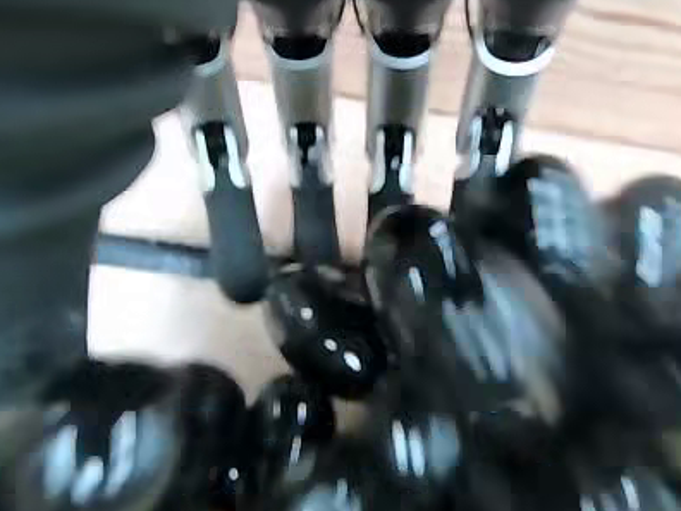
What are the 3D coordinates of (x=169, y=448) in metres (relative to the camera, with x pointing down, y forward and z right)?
(0.027, 0.074, -0.024)

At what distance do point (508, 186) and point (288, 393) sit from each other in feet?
0.189

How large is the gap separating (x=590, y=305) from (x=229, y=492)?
2.69 inches

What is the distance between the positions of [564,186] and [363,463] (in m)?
0.063

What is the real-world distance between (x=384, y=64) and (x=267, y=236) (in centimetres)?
7.3

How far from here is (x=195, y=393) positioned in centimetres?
8.2

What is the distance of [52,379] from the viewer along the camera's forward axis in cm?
7.5

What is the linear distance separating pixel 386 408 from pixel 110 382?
0.044 meters

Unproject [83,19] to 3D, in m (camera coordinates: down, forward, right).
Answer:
(-0.019, 0.045, -0.021)

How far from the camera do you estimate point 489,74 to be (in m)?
0.110

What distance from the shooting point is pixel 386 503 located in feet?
0.272

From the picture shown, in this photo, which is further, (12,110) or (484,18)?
(484,18)

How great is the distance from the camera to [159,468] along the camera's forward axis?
0.073 metres

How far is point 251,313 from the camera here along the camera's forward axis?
165mm

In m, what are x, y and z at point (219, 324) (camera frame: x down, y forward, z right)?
(0.021, 0.162, -0.037)

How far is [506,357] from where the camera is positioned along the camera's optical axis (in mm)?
86

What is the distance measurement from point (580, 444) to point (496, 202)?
4.7cm

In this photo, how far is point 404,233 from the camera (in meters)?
0.097

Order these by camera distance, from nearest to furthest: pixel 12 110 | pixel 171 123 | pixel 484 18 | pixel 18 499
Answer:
pixel 12 110 < pixel 18 499 < pixel 484 18 < pixel 171 123

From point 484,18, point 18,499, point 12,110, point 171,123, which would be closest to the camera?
point 12,110

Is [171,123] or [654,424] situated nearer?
[654,424]

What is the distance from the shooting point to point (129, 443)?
7.2cm
